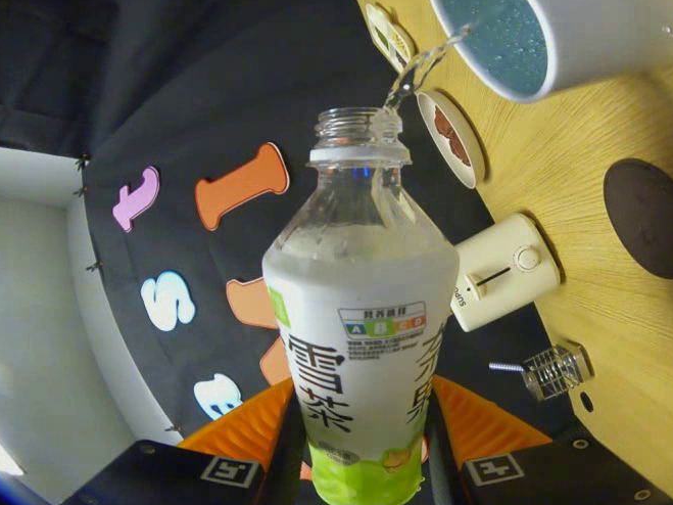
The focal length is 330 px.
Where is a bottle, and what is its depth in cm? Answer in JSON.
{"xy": [358, 264], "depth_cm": 7.8}
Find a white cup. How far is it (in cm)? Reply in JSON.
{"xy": [572, 24], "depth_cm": 6.2}
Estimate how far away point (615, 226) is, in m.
0.228
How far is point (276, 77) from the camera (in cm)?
82.5
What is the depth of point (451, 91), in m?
0.450
